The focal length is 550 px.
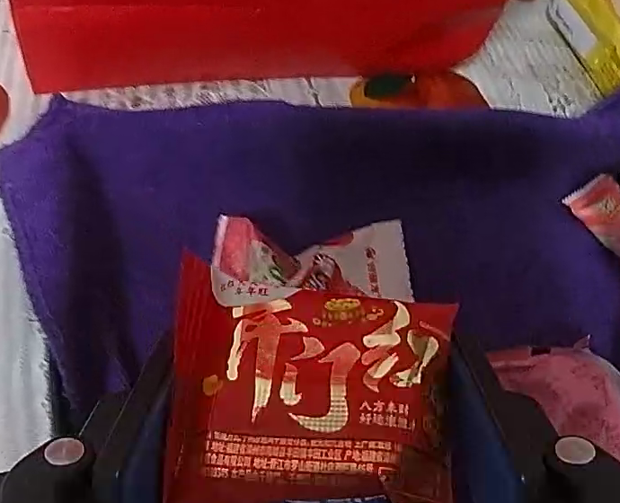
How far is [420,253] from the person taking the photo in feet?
0.736

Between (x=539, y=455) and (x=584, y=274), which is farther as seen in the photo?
(x=584, y=274)

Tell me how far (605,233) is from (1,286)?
0.268 metres

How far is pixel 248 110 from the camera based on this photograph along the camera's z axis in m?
0.196

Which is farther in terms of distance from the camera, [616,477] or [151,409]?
[151,409]

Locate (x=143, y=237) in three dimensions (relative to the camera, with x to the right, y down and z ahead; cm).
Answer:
(-6.0, -0.4, 19.2)

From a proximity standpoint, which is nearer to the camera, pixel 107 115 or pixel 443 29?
pixel 107 115

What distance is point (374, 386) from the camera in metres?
0.102

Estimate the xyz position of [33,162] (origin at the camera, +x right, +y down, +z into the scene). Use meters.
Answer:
(-0.093, -0.028, 0.168)

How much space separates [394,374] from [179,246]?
115 mm

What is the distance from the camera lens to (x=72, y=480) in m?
0.071

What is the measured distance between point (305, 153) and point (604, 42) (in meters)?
0.237

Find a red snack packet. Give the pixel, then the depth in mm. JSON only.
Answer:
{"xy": [314, 402], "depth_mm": 100}

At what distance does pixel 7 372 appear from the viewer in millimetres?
168

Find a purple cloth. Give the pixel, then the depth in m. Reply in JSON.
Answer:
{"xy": [328, 164], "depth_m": 0.211}

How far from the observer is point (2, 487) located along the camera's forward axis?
0.067 metres

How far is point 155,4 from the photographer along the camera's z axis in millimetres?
191

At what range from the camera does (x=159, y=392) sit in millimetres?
94

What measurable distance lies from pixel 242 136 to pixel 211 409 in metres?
0.119
